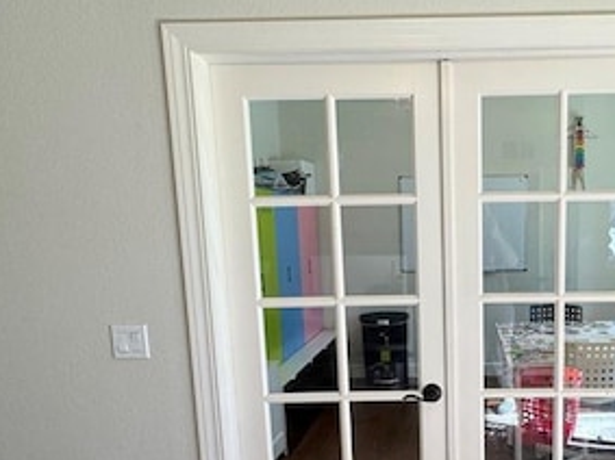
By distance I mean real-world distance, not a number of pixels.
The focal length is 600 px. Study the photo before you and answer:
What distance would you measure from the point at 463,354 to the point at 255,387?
74cm

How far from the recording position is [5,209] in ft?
7.37

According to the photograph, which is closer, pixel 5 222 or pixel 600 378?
pixel 600 378

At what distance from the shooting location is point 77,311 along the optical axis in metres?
2.22

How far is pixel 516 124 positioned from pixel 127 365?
1528 mm

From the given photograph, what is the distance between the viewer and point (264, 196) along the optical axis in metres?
2.15

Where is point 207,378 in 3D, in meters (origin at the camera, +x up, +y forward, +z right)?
(-0.51, 2.11, -0.31)

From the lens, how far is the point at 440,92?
6.46 feet

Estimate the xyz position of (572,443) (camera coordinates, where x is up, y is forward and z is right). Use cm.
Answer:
(-76, 192, 94)

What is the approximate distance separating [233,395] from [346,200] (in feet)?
2.58

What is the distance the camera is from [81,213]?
219 cm

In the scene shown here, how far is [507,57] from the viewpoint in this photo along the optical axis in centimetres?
189

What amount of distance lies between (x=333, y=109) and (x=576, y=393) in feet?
4.17

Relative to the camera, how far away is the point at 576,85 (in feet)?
6.10

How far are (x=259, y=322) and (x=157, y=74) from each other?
838 millimetres

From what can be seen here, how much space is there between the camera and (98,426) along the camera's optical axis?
2.23 metres

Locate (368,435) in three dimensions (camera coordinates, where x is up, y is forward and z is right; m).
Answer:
(-0.74, 2.11, 0.22)

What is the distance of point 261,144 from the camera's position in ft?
7.11

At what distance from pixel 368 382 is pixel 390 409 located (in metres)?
0.12
